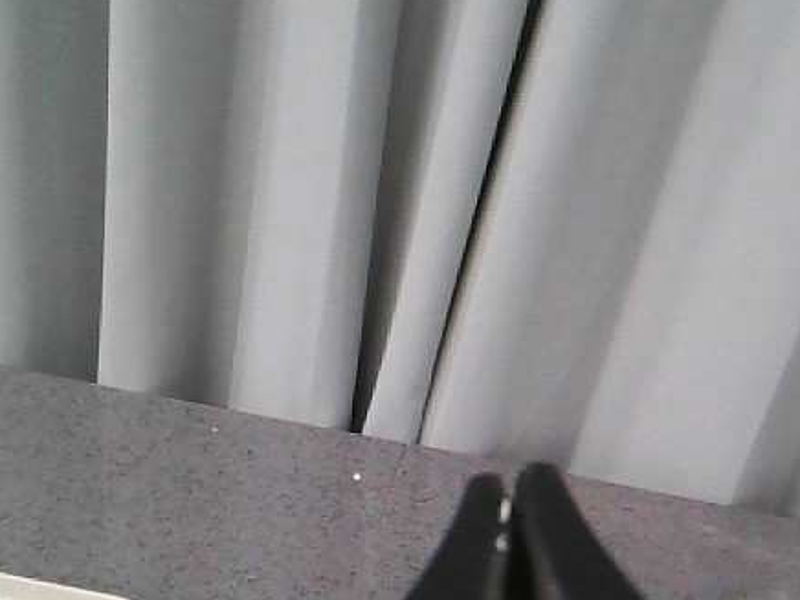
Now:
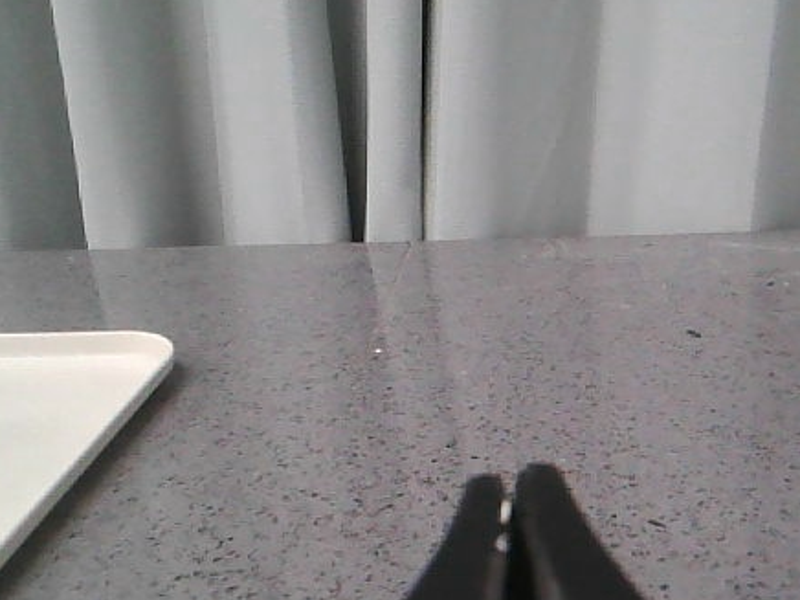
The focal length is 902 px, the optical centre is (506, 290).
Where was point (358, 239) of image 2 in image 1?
[356, 431]
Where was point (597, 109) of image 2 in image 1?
[612, 351]
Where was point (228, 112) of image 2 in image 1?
[258, 289]
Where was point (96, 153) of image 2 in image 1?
[123, 302]
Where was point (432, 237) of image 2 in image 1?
[426, 444]
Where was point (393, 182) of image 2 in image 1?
[401, 389]
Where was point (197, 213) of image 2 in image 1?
[208, 359]
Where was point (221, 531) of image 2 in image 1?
out of view
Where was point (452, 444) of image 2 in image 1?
out of view
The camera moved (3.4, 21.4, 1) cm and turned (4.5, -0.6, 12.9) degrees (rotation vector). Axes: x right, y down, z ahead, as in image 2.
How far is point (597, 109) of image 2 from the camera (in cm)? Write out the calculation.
Same point in image 1: (612, 351)
Lens distortion: small
Without the rotation = (612, 351) rotated by (-4.5, 0.6, -12.9) degrees = (641, 396)
Shift in y = 396 - 109 = 287 px
Pixels from centre = 396 - 290 = 106 px
Depth = (focal length * move down - pixels from centre * move ahead) / shift = (902 * 21.4 - 106 * 1) / 287 = (19302.8 - 106) / 287 = 19196.8 / 287 = 66.9 cm
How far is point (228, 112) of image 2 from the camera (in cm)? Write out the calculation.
Same point in image 1: (258, 289)
Lens distortion: small
Without the rotation = (258, 289) rotated by (-4.5, 0.6, -12.9) degrees = (281, 414)
Shift in y = 414 - 112 = 302 px
Pixels from centre = 414 - 290 = 124 px
Depth = (focal length * move down - pixels from centre * move ahead) / shift = (902 * 21.4 - 124 * 1) / 302 = (19302.8 - 124) / 302 = 19178.8 / 302 = 63.5 cm
